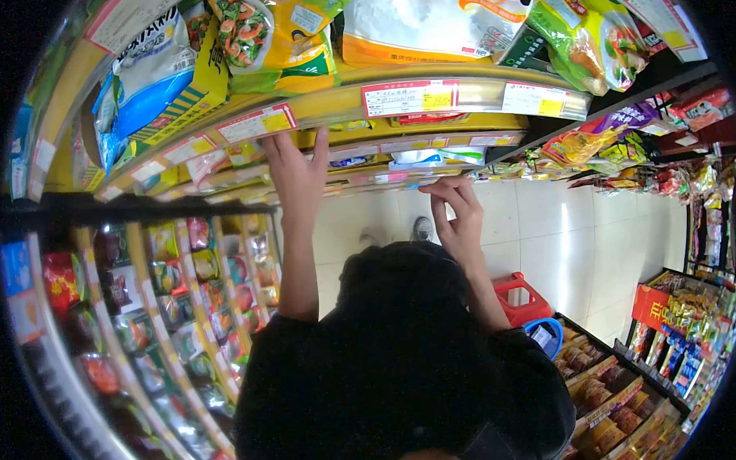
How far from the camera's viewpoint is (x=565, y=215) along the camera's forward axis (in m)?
1.324

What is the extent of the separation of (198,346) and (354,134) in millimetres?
897

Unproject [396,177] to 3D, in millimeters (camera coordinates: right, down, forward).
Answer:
(92, -173, 792)

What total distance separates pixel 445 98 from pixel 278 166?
0.745 ft

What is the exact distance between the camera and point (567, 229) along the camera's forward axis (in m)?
1.343

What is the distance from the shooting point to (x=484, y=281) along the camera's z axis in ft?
1.227

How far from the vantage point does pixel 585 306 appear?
4.642 feet

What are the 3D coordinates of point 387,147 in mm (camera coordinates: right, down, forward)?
(33, -145, 415)

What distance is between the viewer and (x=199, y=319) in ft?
2.317

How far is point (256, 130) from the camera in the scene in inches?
9.42

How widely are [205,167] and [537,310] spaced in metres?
1.540

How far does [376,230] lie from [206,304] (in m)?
1.011

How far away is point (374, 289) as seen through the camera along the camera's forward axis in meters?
0.472

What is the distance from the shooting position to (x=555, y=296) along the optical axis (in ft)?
4.873

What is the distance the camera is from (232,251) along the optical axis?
3.422 ft

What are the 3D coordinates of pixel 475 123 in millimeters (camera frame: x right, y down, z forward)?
(186, -187, 371)

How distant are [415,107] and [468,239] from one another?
20.6 centimetres
